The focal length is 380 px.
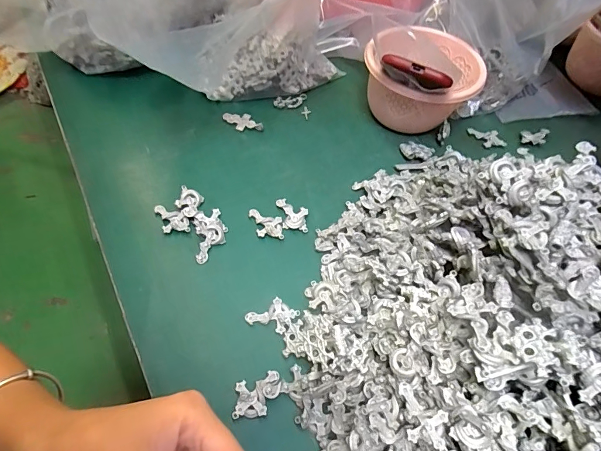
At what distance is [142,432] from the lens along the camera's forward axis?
0.18 metres

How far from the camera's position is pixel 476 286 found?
32.4 centimetres

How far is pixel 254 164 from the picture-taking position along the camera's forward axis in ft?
1.60

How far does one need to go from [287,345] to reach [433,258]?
0.16 metres

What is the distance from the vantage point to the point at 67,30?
51.5 centimetres

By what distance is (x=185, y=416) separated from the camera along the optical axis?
19.1 cm

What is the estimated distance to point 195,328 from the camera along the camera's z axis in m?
0.36

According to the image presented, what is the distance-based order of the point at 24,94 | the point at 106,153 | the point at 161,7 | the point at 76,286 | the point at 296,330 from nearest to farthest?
1. the point at 296,330
2. the point at 106,153
3. the point at 161,7
4. the point at 76,286
5. the point at 24,94

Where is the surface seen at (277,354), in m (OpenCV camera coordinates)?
(-0.022, 0.120, 0.357)

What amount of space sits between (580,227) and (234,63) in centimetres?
44.0

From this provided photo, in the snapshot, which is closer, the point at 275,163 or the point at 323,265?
the point at 323,265

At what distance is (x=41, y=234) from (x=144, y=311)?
1104 millimetres

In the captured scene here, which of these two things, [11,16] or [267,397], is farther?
[11,16]

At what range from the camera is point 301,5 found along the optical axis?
1.664 ft

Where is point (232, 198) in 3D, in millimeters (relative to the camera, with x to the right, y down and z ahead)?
(-83, -33, 457)

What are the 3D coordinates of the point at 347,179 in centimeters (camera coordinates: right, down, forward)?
(5.9, -5.8, 49.3)

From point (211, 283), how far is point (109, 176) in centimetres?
19.3

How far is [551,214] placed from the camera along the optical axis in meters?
0.32

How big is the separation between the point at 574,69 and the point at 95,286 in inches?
48.78

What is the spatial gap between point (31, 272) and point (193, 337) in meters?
1.08

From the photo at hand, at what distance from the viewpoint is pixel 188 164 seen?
1.568 feet

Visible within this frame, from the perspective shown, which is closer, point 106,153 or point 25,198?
point 106,153

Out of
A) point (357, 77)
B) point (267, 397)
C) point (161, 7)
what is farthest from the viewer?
point (357, 77)
